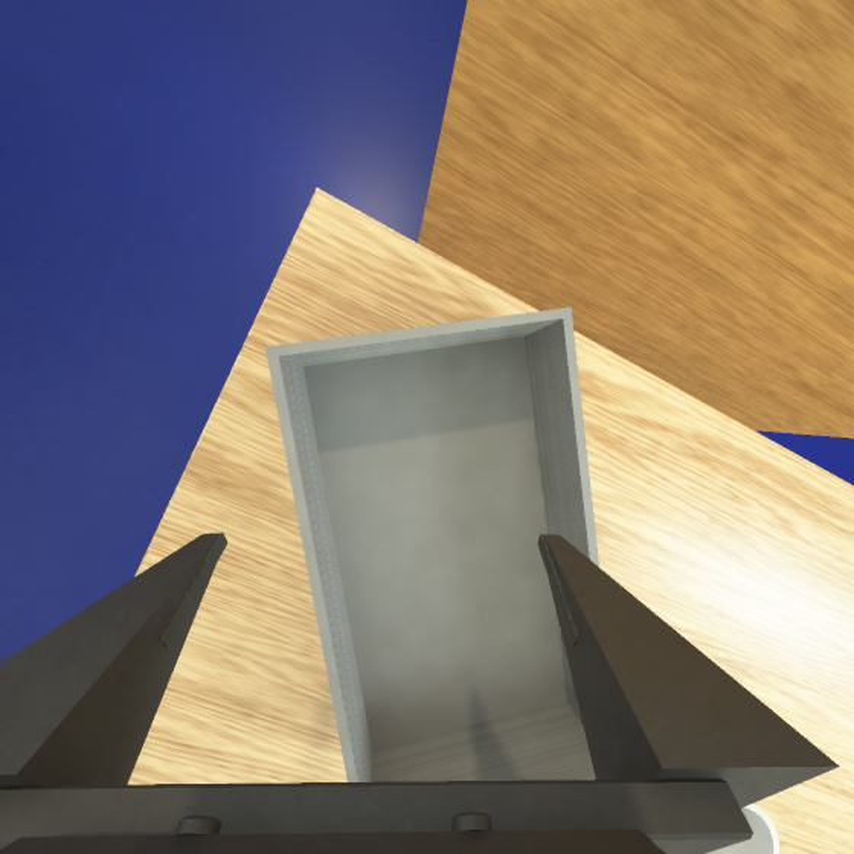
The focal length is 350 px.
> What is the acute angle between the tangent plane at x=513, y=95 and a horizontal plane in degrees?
~90°
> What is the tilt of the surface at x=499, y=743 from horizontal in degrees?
~90°
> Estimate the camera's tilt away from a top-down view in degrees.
~8°
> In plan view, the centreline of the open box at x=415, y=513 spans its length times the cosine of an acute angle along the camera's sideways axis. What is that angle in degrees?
~81°
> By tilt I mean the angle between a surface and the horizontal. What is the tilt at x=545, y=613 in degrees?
~0°
